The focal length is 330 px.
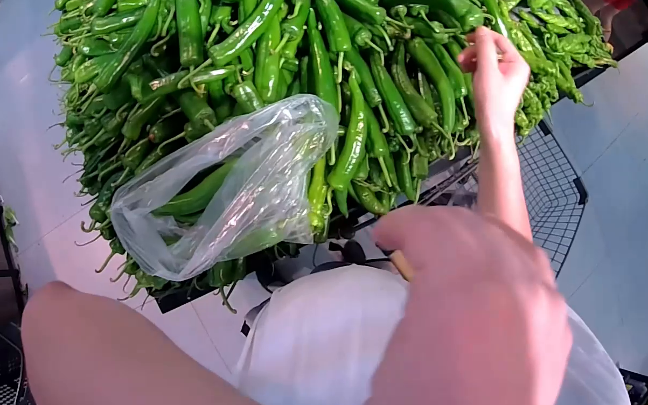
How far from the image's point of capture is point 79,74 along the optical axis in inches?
16.87

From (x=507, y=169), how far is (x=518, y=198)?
0.046 meters

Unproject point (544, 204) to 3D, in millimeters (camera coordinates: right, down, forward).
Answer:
(913, 12, 1147)

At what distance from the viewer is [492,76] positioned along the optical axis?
1.012 feet

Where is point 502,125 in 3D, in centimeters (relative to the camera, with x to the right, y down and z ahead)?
(20.5, -8.5, 33.1)

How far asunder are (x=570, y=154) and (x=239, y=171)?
2.199 metres

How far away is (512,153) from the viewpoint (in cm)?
34.4

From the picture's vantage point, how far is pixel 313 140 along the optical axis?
33.8 cm

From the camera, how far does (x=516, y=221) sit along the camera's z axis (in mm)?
366

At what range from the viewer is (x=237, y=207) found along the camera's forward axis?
32.5cm

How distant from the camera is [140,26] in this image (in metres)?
0.373

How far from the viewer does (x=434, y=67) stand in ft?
1.661

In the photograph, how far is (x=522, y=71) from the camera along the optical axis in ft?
1.006

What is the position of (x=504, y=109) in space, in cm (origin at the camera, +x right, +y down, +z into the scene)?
(20.2, -10.2, 32.0)
